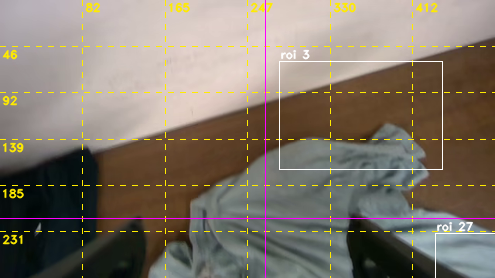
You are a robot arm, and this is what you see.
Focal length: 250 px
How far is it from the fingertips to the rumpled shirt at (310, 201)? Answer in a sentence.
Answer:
The gap from the gripper tips to the rumpled shirt at (310, 201) is around 281 millimetres.
